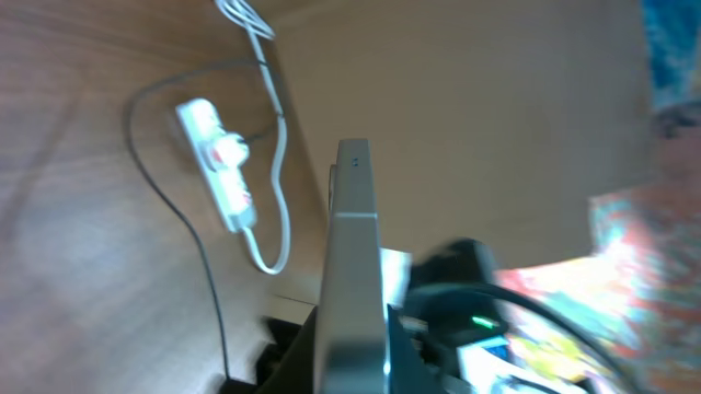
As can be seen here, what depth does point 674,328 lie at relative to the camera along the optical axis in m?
2.087

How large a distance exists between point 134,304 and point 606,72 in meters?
0.924

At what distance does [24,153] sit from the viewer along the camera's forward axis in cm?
30.5

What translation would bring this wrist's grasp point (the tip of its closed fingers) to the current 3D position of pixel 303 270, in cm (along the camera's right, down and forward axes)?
(-10.2, 12.4, 67.5)

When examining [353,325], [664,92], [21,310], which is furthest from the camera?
[664,92]

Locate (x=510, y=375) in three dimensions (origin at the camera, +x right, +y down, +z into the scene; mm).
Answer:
(141, 158, 311)

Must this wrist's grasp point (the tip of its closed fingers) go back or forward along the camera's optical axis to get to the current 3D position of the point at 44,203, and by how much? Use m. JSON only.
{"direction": "forward", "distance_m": 0.215}

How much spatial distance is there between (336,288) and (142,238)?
407 millimetres

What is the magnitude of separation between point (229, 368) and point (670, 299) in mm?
2578

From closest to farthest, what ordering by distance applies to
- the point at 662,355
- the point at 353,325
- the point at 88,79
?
1. the point at 353,325
2. the point at 88,79
3. the point at 662,355

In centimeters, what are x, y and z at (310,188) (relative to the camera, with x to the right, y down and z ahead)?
(-10.4, -2.3, 90.2)

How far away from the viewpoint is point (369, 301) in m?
0.067

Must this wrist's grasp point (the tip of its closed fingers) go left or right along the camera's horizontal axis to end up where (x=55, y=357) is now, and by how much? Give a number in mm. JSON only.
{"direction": "left", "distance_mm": 247}

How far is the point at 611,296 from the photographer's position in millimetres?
2125

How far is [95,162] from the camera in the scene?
1.198 feet

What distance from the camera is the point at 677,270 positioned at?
199.6 centimetres

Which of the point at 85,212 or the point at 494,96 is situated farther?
the point at 494,96

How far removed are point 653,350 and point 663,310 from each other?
28.4 centimetres

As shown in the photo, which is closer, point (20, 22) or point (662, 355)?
point (20, 22)

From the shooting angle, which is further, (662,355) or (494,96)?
(662,355)

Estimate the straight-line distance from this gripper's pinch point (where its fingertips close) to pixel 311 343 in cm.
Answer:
2.2

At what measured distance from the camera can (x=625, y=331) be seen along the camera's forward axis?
7.095ft

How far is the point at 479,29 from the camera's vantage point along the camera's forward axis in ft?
2.526

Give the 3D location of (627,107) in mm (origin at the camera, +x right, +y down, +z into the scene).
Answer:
(588, -193, 750)

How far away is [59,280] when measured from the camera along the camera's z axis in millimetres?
310

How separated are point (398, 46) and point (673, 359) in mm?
2627

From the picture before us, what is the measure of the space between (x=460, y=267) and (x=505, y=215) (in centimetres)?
73.5
